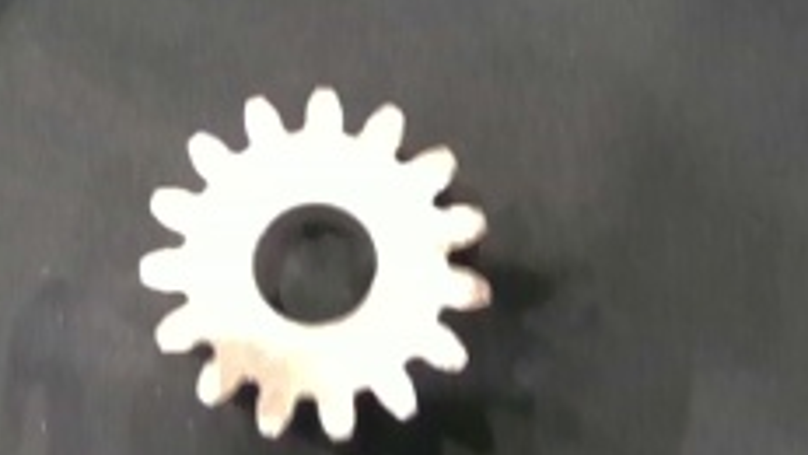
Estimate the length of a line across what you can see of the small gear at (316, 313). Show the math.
True size ~ 3.9 cm
Opposite edges: (306, 110), (322, 429)
Size in the image = sqrt((322 - 306)**2 + (429 - 110)**2) = 319 px
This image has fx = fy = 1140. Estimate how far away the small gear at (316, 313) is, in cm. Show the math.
Distance = focal length * true size / size in the image = 1140 * 3.9 / 319 = 13.9 cm
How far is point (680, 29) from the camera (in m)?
0.17
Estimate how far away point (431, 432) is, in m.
0.16
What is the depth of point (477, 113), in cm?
16.5
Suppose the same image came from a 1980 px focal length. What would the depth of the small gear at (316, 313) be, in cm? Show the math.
Distance = focal length * true size / size in the image = 1980 * 3.9 / 319 = 24.2 cm
